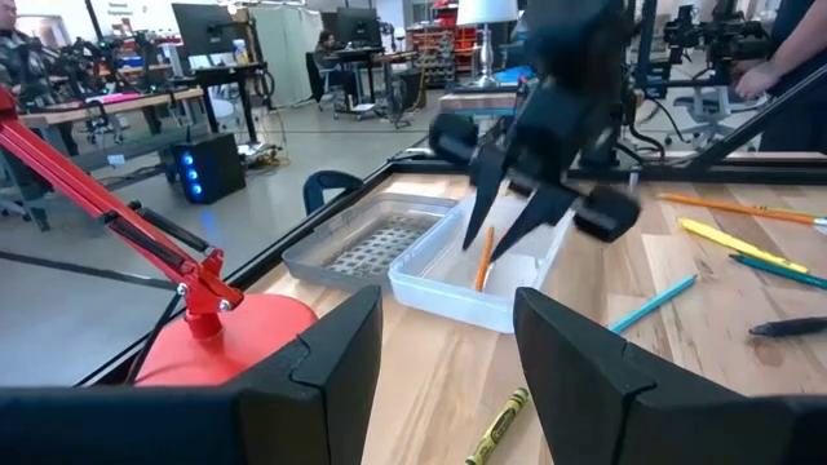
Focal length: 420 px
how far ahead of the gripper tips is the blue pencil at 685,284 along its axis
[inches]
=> About 10.2 inches.
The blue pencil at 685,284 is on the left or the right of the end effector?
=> right
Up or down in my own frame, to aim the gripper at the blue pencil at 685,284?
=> Down.
